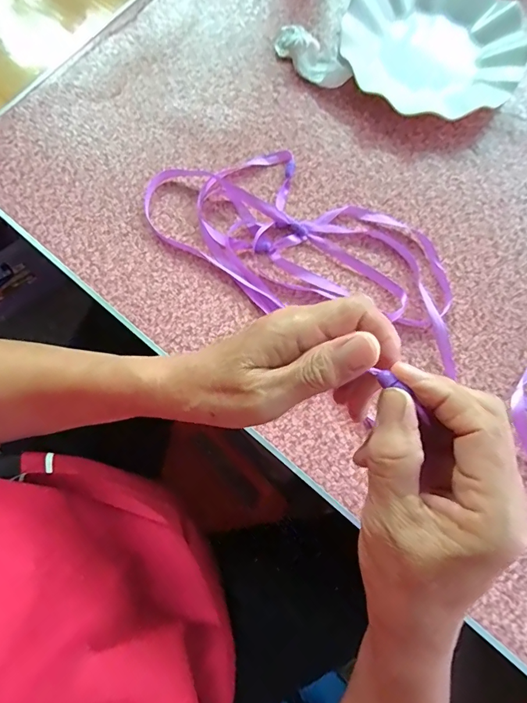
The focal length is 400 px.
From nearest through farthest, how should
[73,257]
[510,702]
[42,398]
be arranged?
[42,398]
[73,257]
[510,702]

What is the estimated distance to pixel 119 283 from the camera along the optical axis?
1.211ft

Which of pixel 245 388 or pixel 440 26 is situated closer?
pixel 245 388

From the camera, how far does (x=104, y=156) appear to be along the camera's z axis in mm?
399

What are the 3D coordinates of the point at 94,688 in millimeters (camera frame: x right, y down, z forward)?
(-82, 164, 198)

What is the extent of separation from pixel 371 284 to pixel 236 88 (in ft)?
0.83

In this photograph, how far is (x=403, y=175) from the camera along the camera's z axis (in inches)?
15.59

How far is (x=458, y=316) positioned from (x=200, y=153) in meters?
0.29

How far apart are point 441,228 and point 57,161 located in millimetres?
381

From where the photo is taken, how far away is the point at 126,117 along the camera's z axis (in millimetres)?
408

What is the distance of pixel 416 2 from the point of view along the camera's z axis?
41.8 centimetres

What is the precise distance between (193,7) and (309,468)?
1.633ft

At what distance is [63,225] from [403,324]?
0.33 meters

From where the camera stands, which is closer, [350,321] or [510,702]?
[350,321]

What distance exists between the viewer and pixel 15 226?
382 millimetres

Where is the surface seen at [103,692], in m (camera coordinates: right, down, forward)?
(-0.078, 0.167, 0.199)

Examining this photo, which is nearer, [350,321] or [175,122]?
[350,321]

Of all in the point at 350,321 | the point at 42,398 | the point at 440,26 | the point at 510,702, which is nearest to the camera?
the point at 350,321

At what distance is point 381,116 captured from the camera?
0.41 m

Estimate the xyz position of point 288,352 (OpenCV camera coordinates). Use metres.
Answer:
(0.013, 0.000, 0.211)

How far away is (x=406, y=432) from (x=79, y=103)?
44.7 cm

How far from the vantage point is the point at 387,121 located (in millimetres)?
408

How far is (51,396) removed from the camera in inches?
10.58
